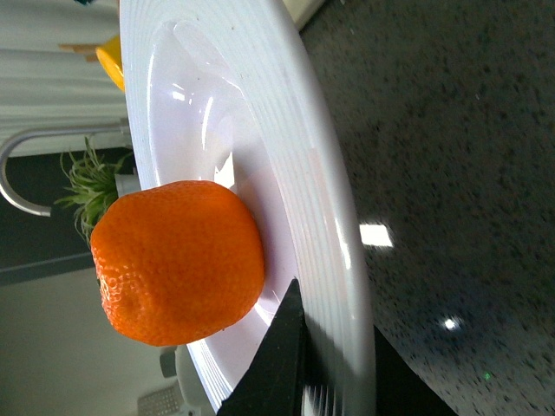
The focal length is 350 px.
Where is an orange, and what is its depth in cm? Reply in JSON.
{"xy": [176, 247], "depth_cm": 13.1}
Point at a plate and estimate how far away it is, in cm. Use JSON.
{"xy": [228, 110], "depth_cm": 15.5}
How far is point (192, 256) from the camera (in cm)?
13.3
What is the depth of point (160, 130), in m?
0.20
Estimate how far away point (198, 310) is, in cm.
13.3
